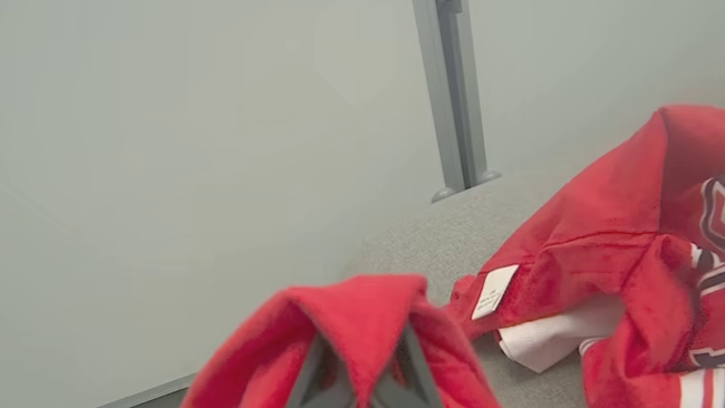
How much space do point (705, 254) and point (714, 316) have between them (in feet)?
0.079

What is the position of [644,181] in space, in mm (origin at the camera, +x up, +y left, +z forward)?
(9, -111, 218)

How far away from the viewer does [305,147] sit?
0.745m

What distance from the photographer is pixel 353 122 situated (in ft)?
2.464

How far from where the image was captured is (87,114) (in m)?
0.660

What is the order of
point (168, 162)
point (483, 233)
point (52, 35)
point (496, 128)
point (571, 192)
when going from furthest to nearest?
point (496, 128) → point (168, 162) → point (52, 35) → point (483, 233) → point (571, 192)

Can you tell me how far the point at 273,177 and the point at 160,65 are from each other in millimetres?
193

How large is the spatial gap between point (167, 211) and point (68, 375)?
29.6cm

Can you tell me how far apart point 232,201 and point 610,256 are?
592mm

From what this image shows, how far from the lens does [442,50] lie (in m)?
0.753

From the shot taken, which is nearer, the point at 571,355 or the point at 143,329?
the point at 571,355

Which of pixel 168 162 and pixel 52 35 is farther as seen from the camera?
pixel 168 162

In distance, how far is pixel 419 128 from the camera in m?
0.779

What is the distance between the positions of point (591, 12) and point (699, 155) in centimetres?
63.4

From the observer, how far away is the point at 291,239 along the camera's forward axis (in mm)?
783

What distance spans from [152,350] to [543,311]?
2.222 feet

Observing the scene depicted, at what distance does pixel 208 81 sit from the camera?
0.685 metres

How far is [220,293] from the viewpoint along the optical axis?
0.782m

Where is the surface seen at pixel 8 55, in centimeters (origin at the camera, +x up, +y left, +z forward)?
(16.4, 39.2, 61.9)

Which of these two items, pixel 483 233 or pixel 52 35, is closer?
pixel 483 233

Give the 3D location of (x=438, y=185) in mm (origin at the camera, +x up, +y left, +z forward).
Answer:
(25, -112, 816)

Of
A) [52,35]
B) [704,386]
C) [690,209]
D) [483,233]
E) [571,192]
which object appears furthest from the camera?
[52,35]

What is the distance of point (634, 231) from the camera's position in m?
0.216
